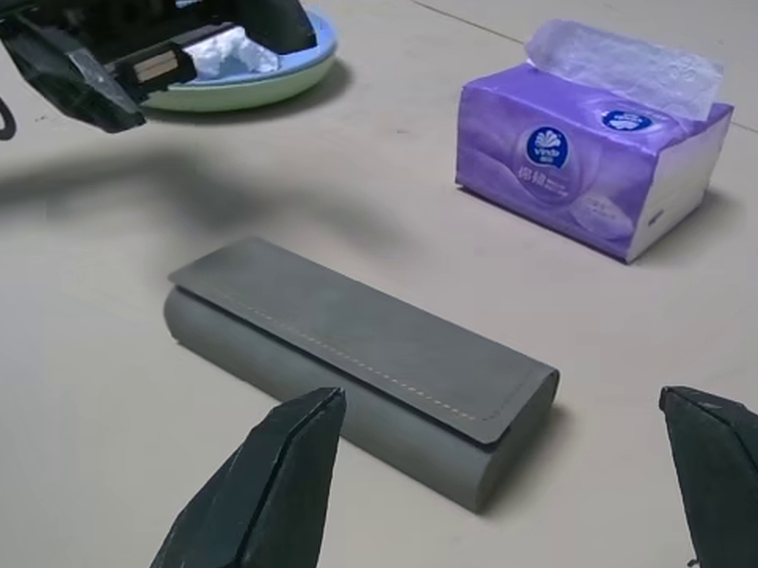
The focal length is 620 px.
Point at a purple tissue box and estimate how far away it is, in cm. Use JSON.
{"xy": [597, 167], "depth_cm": 30.2}
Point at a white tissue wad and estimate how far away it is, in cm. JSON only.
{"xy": [670, 80], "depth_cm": 30.9}
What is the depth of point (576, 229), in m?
0.326
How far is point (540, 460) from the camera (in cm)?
22.0
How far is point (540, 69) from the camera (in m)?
0.346
